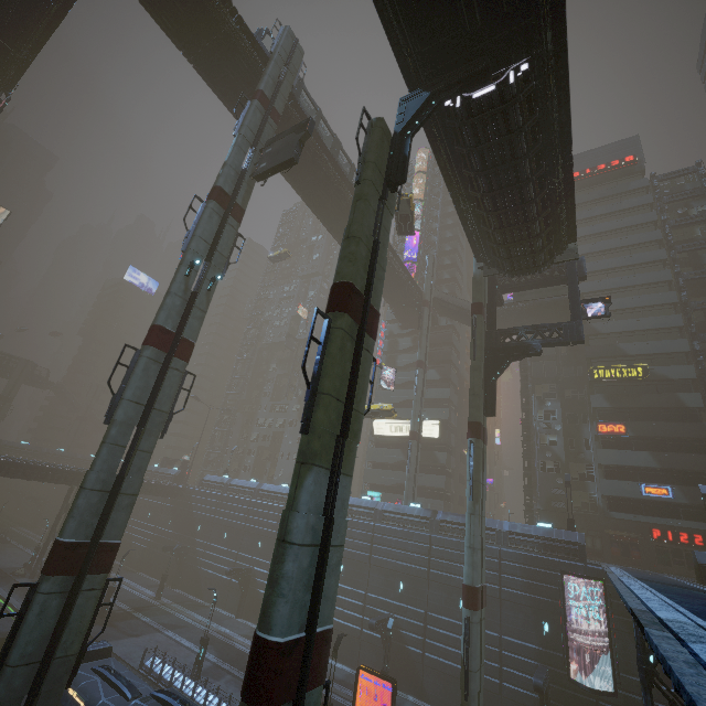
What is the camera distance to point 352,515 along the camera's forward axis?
38.8 m

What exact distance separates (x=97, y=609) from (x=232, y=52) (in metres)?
33.7

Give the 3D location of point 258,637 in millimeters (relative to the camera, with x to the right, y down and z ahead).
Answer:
(-1983, 5972, 7422)

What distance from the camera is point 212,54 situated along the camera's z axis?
2572 centimetres

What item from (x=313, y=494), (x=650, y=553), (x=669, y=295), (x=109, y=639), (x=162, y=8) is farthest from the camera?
(x=669, y=295)

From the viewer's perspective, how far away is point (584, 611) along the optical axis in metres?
25.4

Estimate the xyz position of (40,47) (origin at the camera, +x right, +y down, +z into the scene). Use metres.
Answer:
(-24.78, -24.17, 27.97)

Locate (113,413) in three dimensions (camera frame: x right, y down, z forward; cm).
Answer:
(-1000, 251, 1471)

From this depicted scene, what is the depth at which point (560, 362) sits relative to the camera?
44750 mm

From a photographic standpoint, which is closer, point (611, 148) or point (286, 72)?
point (286, 72)

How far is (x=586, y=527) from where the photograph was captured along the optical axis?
3712 centimetres

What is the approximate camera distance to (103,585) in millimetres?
13648

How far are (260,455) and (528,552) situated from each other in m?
51.6

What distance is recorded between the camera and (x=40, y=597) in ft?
39.8

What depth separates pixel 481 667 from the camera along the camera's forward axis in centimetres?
1834

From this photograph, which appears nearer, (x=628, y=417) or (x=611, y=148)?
(x=628, y=417)

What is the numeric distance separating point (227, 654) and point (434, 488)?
28335 millimetres

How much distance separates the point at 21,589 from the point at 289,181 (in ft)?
167

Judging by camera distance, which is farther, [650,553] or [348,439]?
[650,553]

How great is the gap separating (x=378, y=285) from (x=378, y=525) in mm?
30455

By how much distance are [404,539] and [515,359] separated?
2109cm

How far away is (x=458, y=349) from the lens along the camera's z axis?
2196 inches

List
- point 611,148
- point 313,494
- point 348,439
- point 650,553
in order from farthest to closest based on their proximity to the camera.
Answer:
point 611,148 → point 650,553 → point 348,439 → point 313,494
